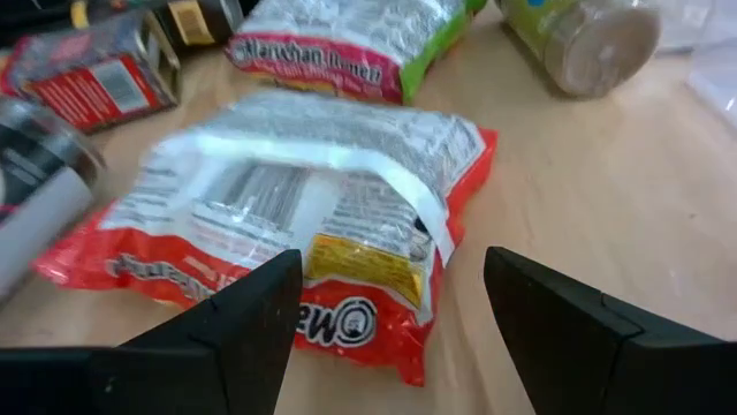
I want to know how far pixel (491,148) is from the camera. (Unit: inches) approx. 6.1 inches
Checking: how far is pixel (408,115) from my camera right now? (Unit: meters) approx. 0.143 meters
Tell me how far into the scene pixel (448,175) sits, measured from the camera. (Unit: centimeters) approx. 13.0 centimeters
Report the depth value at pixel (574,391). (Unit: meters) approx. 0.076 meters
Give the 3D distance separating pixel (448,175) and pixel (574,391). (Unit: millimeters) approx. 74 millimeters
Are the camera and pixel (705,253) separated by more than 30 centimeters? no
